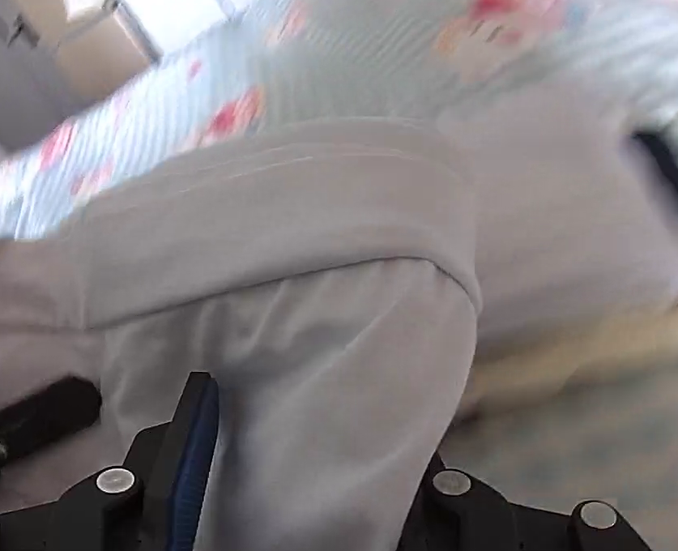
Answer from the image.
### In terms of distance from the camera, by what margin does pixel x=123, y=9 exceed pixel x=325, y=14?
950 millimeters

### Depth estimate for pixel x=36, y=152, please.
1210 millimeters

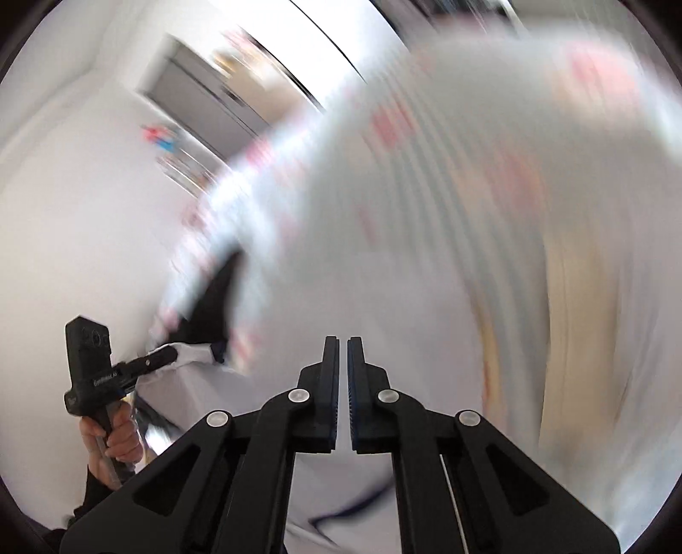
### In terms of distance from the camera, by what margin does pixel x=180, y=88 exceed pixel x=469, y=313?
1444 millimeters

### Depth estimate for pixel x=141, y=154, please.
1780 millimeters

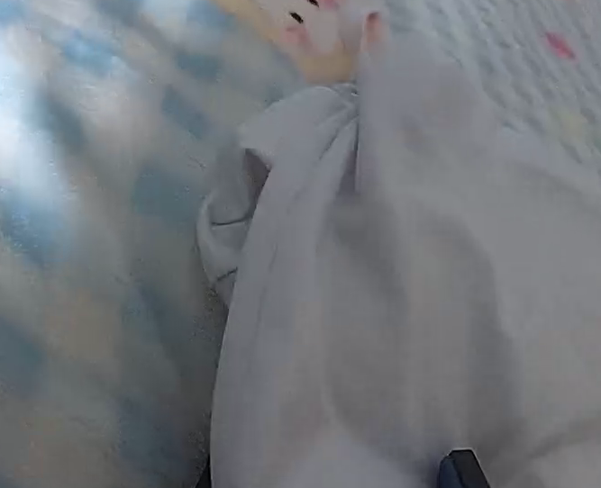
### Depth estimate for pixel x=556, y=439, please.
116 millimeters

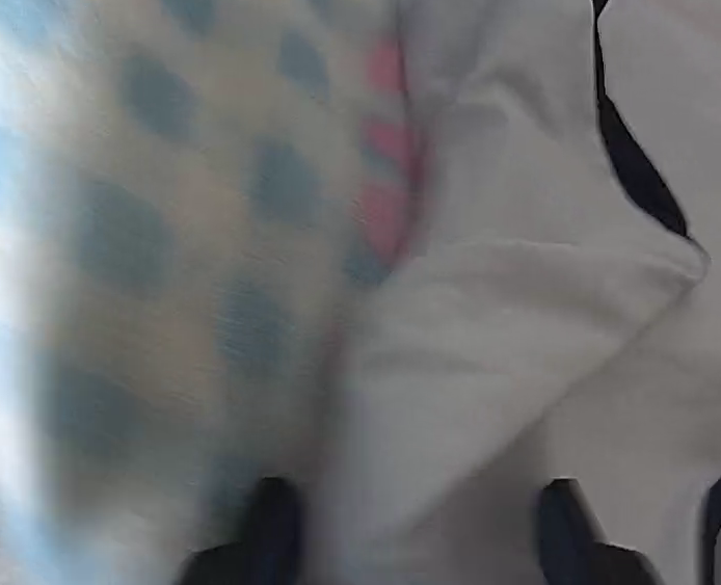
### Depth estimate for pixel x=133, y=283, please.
107 millimeters

